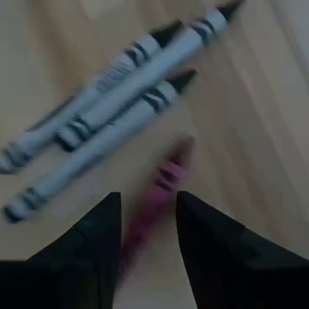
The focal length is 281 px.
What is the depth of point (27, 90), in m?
0.117
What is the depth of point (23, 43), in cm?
11.8
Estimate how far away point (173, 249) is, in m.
0.112
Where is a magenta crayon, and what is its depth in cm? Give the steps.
Location: (160, 193)
Edges: (117, 285), (189, 137)
Apparent size = sqrt((189 - 117)**2 + (285 - 137)**2) = 165 px
Real size ~ 6.6 cm
Distance = focal length * real size / apparent size = 281 * 6.6 / 165 = 11.2 cm
